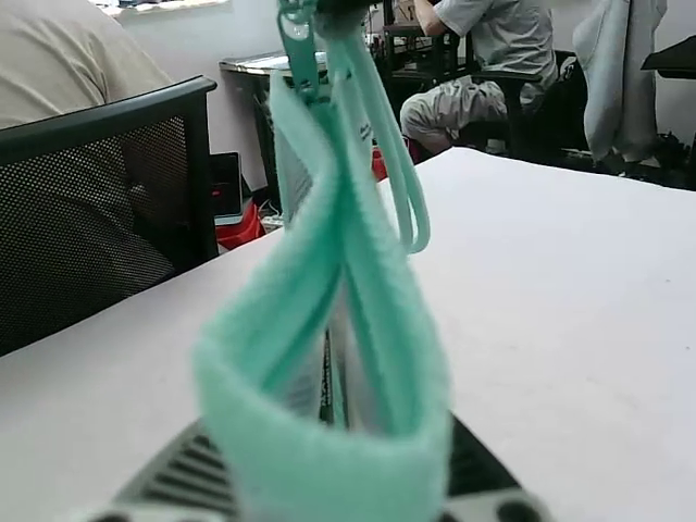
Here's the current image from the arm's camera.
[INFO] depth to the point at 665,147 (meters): 1.533
